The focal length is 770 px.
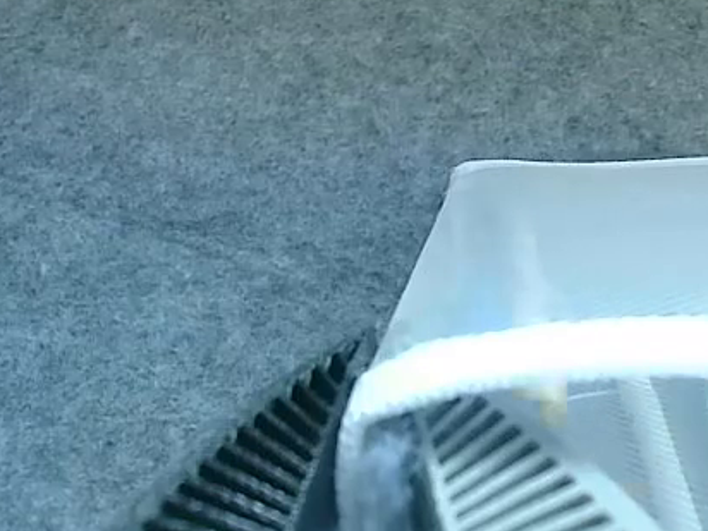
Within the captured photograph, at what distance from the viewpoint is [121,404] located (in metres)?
0.297

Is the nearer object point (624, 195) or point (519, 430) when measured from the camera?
point (519, 430)

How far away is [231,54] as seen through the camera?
1.141ft

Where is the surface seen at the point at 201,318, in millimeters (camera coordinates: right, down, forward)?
(-59, 21, 306)

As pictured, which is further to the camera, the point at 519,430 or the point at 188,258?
the point at 188,258

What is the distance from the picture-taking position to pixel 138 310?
0.309 meters

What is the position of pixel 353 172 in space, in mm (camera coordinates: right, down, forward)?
(0, -39, 325)

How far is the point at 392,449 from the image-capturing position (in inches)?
4.05

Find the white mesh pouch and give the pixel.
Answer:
(659,253)

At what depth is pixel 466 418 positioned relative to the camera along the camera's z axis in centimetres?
10.3

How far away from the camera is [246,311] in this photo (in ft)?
1.005

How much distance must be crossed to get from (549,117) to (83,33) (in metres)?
0.212

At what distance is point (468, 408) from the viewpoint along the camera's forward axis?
0.340 feet

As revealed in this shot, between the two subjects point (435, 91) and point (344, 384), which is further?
point (435, 91)

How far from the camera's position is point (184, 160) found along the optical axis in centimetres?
33.0

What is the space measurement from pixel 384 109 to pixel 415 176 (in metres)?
0.035

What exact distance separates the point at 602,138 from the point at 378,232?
0.106 metres
